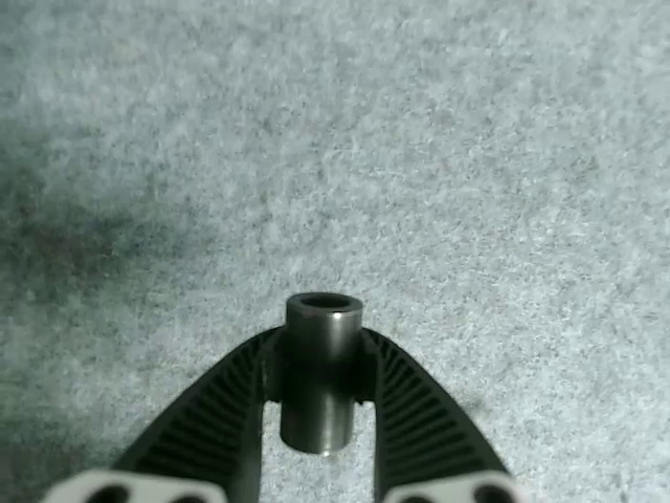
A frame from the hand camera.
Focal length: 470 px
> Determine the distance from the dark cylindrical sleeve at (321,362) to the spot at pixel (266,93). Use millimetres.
Roughly 129 mm.
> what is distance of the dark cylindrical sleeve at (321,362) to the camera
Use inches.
Roughly 4.5 in.
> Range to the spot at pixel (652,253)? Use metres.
Roughly 0.242 m.
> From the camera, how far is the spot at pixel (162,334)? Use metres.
Roughly 0.188 m.
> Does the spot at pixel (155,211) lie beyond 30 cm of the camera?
No.
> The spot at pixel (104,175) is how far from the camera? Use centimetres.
Roughly 18.5 cm.
